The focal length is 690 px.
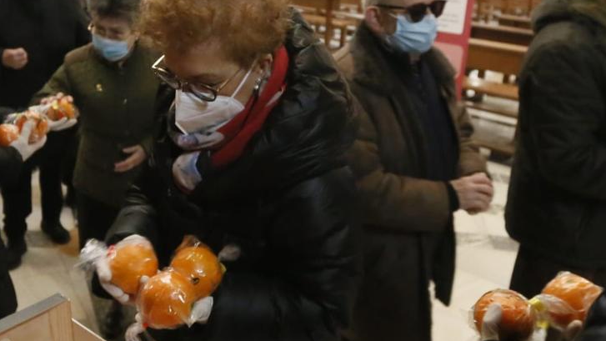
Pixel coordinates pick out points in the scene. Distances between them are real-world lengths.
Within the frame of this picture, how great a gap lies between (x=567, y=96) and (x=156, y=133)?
1.30 metres

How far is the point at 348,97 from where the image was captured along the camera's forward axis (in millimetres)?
1506

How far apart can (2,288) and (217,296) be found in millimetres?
1230

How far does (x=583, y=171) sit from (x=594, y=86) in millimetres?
261

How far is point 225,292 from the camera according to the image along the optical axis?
138 centimetres

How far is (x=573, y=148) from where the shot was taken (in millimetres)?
2187

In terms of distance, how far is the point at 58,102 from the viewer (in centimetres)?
252

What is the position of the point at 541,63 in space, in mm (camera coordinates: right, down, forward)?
(738, -331, 2212)

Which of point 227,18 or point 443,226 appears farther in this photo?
point 443,226

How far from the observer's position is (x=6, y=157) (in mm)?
2164

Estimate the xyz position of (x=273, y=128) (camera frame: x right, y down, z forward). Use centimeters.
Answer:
(-6, -8, 135)

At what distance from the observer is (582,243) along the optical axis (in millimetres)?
2349

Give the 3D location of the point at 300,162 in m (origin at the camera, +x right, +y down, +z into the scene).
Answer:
(-0.01, -0.01, 1.38)

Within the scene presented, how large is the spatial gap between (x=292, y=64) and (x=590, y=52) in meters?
1.16

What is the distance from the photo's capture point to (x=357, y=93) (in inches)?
77.8

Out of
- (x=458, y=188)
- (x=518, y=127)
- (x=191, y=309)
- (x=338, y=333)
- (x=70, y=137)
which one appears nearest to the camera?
(x=191, y=309)

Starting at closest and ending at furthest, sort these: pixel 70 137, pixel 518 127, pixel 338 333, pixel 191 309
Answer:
pixel 191 309, pixel 338 333, pixel 518 127, pixel 70 137

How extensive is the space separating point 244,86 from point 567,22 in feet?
4.30

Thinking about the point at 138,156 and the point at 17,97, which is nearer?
the point at 138,156

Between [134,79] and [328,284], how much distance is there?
1627mm

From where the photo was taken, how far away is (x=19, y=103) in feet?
12.2

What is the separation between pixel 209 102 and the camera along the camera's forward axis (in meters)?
1.37

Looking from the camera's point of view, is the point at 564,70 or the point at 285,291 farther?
the point at 564,70
